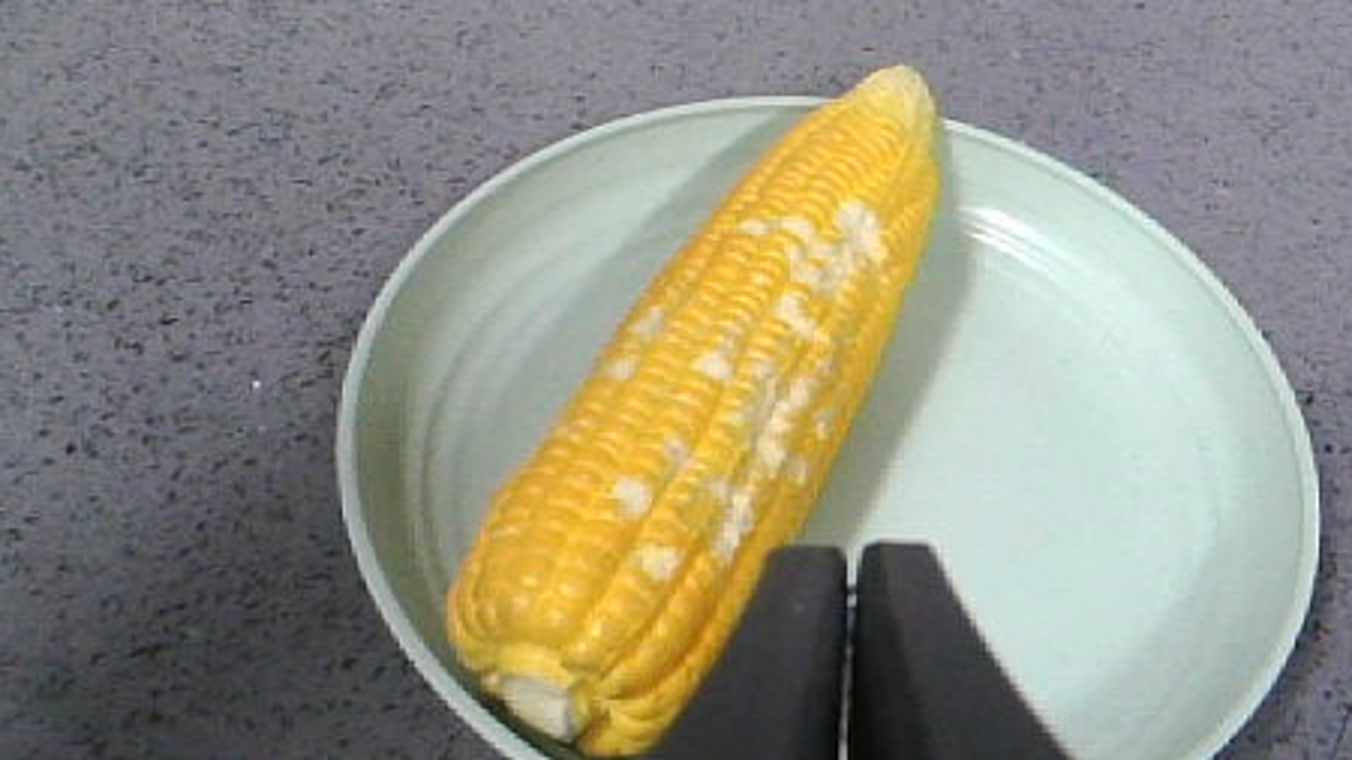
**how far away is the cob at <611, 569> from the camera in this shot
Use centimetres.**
approximately 24.7 cm

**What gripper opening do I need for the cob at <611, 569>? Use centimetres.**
approximately 4.8 cm

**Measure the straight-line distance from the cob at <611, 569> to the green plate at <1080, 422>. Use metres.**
approximately 0.118 m

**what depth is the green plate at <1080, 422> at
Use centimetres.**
approximately 32.4 cm

